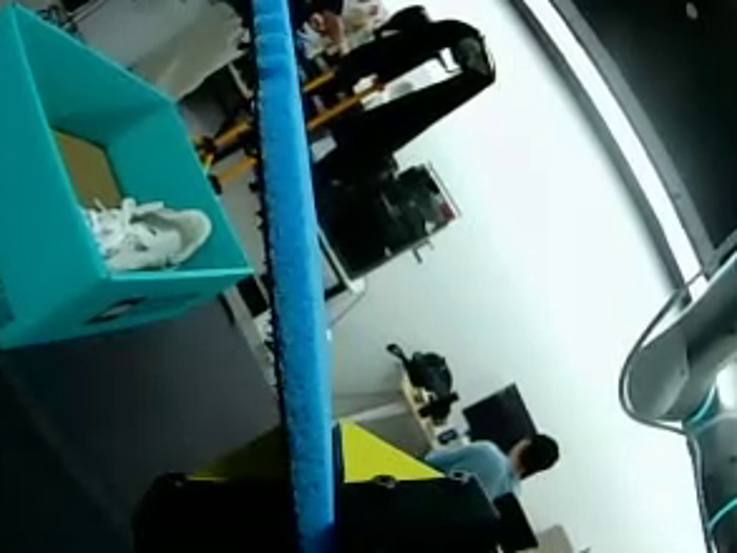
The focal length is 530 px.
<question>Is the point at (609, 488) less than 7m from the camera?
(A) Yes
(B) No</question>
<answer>A</answer>
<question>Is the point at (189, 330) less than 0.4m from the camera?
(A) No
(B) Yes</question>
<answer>A</answer>
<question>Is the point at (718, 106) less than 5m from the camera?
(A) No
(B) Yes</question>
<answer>B</answer>
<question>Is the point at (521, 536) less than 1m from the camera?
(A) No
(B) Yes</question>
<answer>A</answer>
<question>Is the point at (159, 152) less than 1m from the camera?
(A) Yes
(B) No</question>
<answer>A</answer>
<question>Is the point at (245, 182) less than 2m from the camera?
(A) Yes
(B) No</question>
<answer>B</answer>
